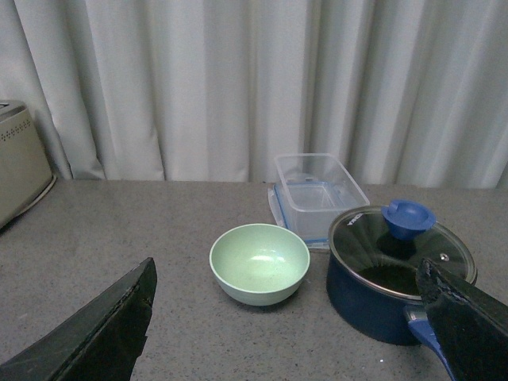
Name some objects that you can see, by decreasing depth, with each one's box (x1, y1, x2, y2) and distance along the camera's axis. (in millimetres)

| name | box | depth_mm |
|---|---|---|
| clear plastic container | [273, 154, 370, 244] | 693 |
| white curtain | [0, 0, 508, 188] | 616 |
| beige toaster | [0, 101, 56, 229] | 605 |
| light green bowl | [210, 224, 310, 306] | 473 |
| blue cooking pot | [326, 200, 477, 363] | 379 |

